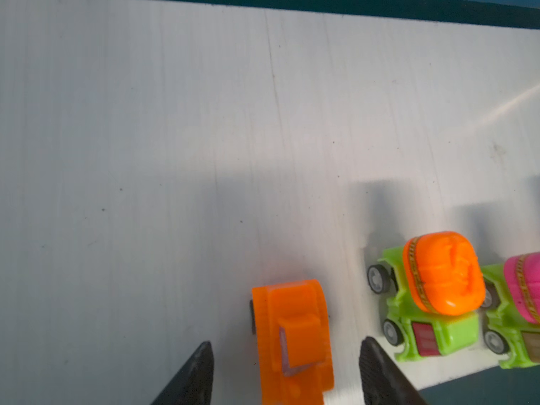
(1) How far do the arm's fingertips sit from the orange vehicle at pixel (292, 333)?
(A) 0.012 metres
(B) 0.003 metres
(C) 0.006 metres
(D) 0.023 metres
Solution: D
